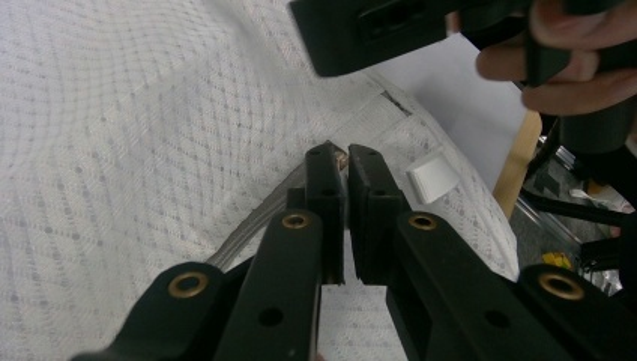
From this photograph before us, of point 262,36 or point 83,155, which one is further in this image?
point 262,36

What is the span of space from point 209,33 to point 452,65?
0.196 metres

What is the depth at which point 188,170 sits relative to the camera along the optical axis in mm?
149

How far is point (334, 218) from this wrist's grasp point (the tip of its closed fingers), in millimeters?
26

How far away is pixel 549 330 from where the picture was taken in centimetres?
5.5

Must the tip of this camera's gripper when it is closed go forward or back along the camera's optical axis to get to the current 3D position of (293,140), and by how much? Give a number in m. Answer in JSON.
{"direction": "forward", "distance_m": 0.064}

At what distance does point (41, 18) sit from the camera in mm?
150

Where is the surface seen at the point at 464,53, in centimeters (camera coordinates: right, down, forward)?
(12.7, -11.1, 28.2)

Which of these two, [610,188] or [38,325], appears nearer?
[38,325]

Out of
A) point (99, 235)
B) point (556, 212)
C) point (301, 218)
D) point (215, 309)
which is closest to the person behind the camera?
point (215, 309)

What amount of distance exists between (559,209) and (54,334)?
140.5 centimetres

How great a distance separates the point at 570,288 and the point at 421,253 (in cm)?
2.7

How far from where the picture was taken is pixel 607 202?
130.1 cm

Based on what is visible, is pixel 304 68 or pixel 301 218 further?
pixel 304 68

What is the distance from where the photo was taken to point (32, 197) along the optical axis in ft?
0.399

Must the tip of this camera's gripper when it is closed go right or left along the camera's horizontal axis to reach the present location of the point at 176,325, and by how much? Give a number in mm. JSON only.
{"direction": "left", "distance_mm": 27}

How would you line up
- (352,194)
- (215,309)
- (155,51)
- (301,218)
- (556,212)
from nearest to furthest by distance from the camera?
1. (215,309)
2. (301,218)
3. (352,194)
4. (155,51)
5. (556,212)

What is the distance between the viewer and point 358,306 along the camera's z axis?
152 mm

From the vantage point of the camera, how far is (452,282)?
0.190 ft

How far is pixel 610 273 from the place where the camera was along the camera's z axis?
1203 millimetres

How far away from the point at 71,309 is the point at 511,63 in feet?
0.638

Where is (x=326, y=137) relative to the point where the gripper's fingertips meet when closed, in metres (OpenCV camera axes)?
(0.000, -0.018, 0.067)

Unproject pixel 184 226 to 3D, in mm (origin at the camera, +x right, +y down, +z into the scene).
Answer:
(-57, 19, 138)

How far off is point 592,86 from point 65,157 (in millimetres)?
214

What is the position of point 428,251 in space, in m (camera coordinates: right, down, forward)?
(0.022, 0.014, 0.066)

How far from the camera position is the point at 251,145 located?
0.535ft

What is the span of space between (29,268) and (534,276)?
15.2cm
